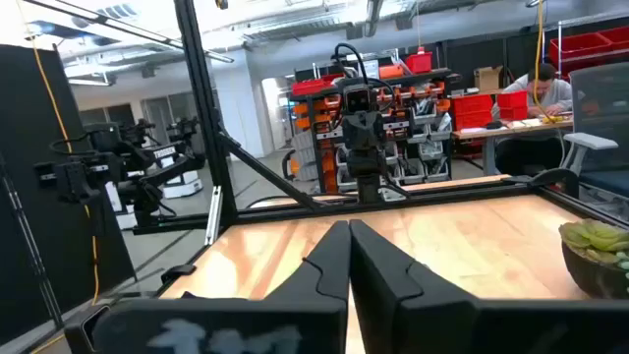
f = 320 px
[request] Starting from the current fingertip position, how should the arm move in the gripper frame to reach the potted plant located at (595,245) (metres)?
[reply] right: 0.291m, down: 0.132m and forward: 0.198m
